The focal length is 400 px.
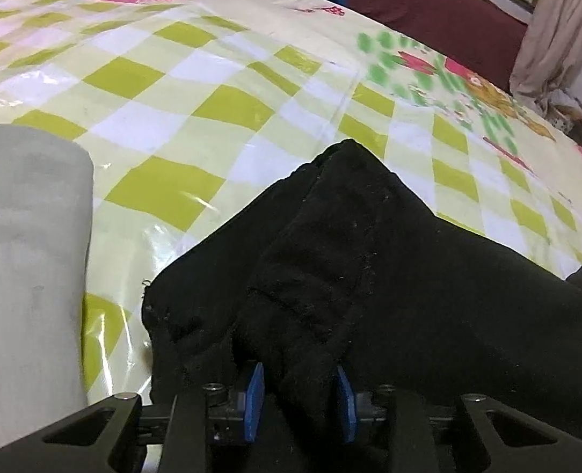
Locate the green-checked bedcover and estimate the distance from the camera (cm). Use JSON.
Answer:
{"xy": [166, 80], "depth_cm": 31.1}

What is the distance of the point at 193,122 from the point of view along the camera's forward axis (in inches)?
11.09

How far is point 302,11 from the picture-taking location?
79.2 centimetres

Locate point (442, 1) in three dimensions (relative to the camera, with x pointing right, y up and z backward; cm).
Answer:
(73.0, 118.4, -162.5)

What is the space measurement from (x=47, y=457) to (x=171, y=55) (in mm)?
362

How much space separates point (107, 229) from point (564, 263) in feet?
1.428

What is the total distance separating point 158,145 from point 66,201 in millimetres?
93

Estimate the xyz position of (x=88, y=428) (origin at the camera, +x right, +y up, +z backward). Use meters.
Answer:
(-0.047, -0.043, -0.076)

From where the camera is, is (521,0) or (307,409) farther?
(521,0)

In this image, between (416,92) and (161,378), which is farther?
(416,92)

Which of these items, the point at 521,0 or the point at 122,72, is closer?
the point at 122,72

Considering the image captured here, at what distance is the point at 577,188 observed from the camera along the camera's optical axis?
0.607 m

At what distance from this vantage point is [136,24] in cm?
36.7

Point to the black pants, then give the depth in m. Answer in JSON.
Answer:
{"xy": [401, 289], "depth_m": 0.172}

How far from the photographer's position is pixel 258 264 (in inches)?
6.35

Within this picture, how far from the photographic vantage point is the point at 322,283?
158 millimetres

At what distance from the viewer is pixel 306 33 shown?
0.600 m

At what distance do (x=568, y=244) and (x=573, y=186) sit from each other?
0.284m

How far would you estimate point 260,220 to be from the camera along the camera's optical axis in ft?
0.600
